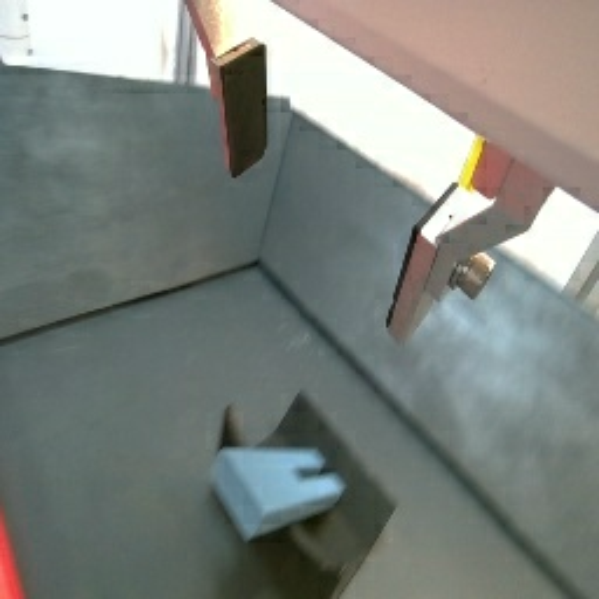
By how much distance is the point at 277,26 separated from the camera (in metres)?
0.80

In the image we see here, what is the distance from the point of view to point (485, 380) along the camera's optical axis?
0.42 meters

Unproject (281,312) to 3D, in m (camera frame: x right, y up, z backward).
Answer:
(-0.015, -0.011, -0.514)

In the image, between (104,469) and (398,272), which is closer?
(104,469)

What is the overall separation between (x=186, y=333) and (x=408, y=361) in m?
0.27

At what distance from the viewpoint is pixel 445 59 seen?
61 mm

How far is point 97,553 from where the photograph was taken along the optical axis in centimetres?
26.2

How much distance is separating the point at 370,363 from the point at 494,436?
0.15 m

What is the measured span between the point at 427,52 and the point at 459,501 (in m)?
0.40

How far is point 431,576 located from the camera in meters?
0.32

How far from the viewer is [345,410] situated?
425 millimetres

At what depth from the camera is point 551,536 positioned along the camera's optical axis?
1.181ft

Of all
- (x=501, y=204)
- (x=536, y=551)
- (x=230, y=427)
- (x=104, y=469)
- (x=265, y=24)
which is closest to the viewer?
(x=501, y=204)

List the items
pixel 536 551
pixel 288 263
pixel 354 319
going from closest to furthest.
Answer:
pixel 536 551 → pixel 354 319 → pixel 288 263

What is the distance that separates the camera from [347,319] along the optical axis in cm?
49.4

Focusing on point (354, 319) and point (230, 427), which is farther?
point (354, 319)

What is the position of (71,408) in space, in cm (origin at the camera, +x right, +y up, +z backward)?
(-20.1, -7.3, -33.0)

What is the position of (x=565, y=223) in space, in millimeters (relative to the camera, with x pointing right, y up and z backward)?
(364, 79, -484)

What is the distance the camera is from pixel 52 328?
0.38 metres

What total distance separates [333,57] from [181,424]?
613 millimetres

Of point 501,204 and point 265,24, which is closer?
point 501,204

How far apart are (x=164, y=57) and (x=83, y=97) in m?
0.62

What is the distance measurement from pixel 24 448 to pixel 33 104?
0.876 ft
